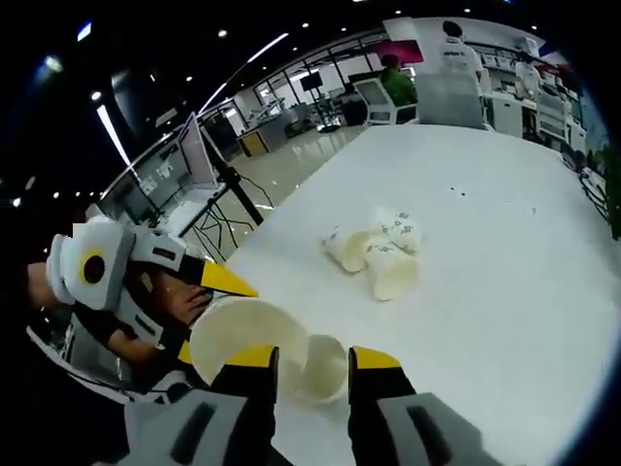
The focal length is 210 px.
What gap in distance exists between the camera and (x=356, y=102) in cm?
308.9

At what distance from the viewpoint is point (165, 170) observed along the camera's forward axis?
4.303 metres

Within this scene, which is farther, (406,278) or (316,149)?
(316,149)

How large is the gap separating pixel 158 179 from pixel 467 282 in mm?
6335

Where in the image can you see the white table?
(505, 320)

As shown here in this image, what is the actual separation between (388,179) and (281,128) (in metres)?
4.787

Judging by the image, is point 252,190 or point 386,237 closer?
point 386,237

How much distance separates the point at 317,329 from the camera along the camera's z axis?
0.305m

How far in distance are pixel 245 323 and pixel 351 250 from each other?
0.765ft

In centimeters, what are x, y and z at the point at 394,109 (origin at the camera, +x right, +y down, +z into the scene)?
(75.1, -127.2, 141.5)

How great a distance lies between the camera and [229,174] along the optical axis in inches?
25.69

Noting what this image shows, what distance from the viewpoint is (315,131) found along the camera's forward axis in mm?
4414

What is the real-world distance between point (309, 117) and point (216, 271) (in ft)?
18.079

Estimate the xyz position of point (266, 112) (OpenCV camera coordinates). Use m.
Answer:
(-1.133, -3.441, 4.177)

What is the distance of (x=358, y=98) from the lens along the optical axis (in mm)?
3034

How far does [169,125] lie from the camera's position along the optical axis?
11.960 ft

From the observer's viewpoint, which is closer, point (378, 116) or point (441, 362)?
point (441, 362)

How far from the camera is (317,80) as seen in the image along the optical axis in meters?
2.987
